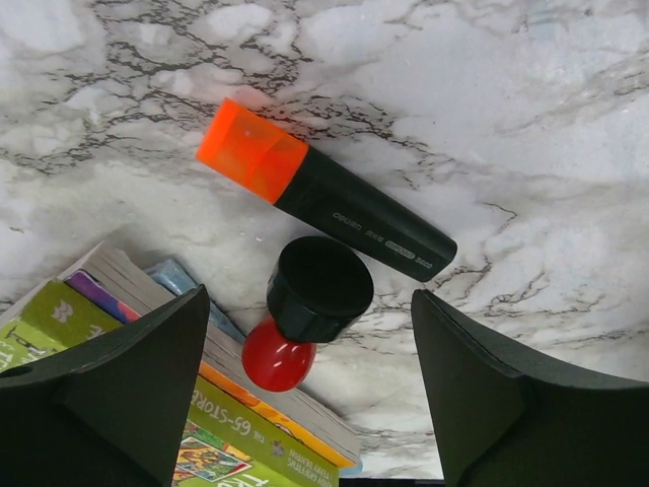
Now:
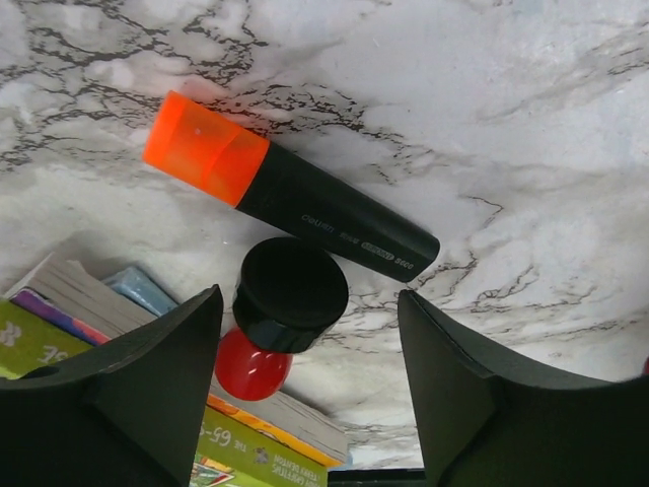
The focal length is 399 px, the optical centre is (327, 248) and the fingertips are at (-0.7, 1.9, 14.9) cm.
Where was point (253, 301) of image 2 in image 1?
[288, 291]
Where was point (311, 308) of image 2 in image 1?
[340, 300]
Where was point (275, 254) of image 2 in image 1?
[306, 249]
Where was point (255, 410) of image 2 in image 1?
[274, 403]
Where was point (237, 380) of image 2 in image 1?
[263, 371]
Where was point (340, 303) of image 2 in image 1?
[366, 296]
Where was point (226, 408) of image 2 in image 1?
[248, 399]
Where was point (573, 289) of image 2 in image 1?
[582, 297]
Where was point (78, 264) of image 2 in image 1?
[124, 253]
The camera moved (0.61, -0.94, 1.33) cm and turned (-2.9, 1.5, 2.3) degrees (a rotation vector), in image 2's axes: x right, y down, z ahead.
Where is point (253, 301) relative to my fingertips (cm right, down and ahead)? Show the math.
In image 1: (288, 291)
Lens distortion: small
With the camera's turn undone = (288, 291) rotated by (2.9, -1.5, -2.3) degrees = (279, 272)
Disparity in y = 272 - 301 = -29 px
Pixels from centre = 272 - 248 = 24 px
Depth = (focal length * move down - pixels from centre * move ahead) / disparity = (399 * (-0.94) - 24 * 1.33) / (-29) = (-375.06 - 31.92) / (-29) = -406.98 / (-29) = 14.0 cm
Right of the camera = (x - centre x) * depth / focal length = (253 - 327) * 14.0 / 399 = -2.6 cm
Down from the camera = (y - centre y) * depth / focal length = (301 - 248) * 14.0 / 399 = 1.9 cm
Offset = (right, down, depth) - fingertips = (-2.6, 1.9, 14.0) - (-0.7, 1.9, 14.9) = (-1.9, 0.0, -0.9) cm
Between the fingers? yes
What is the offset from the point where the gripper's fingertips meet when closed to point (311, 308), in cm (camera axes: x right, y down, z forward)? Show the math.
In image 1: (340, 300)
Lens distortion: small
With the camera's turn undone = (340, 300) rotated by (2.9, -1.5, -2.3) degrees = (331, 279)
Disparity in y = 279 - 308 = -29 px
Pixels from centre = 279 - 248 = 31 px
Depth = (focal length * move down - pixels from centre * move ahead) / disparity = (399 * (-0.94) - 31 * 1.33) / (-29) = (-375.06 - 41.23) / (-29) = -416.29 / (-29) = 14.4 cm
Right of the camera = (x - centre x) * depth / focal length = (311 - 327) * 14.4 / 399 = -0.6 cm
Down from the camera = (y - centre y) * depth / focal length = (308 - 248) * 14.4 / 399 = 2.2 cm
Offset = (right, down, depth) - fingertips = (-0.6, 2.2, 14.4) - (-0.7, 1.9, 14.9) = (0.1, 0.3, -0.5) cm
Between the fingers? yes
